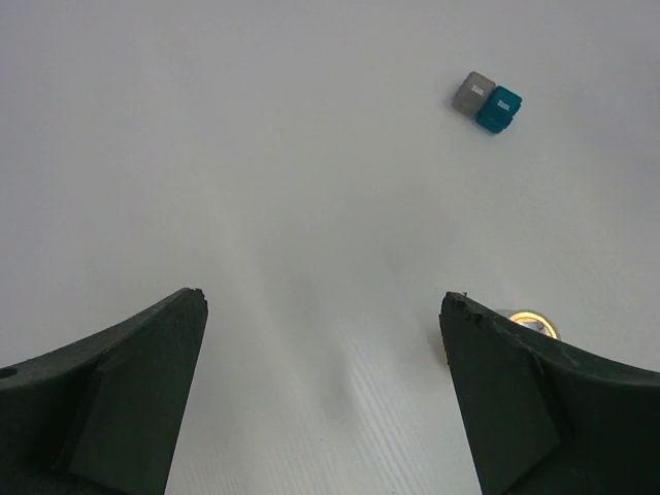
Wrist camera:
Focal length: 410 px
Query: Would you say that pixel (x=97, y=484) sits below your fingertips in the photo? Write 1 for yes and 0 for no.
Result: 1.
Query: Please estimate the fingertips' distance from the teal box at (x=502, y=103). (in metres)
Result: Distance is 0.323 meters.
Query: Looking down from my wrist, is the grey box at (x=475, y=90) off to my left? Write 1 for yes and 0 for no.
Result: 0
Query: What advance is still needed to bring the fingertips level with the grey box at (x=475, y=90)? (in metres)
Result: 0.279 meters from the fingertips.
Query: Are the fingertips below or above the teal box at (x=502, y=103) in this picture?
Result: The fingertips appear below the teal box at (x=502, y=103) in the picture.
